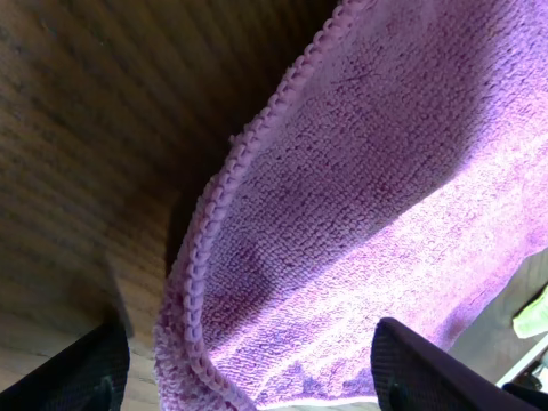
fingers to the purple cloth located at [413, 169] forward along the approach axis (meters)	0.024
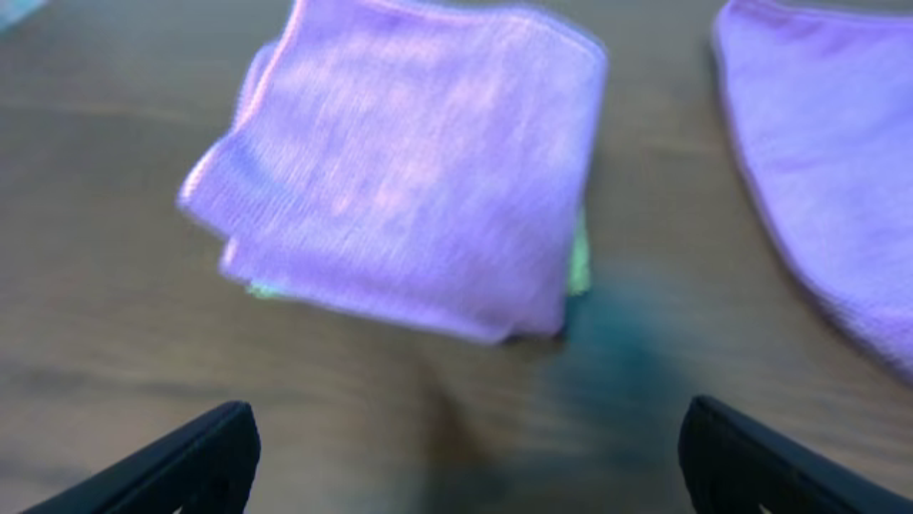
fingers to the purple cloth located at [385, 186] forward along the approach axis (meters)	0.103
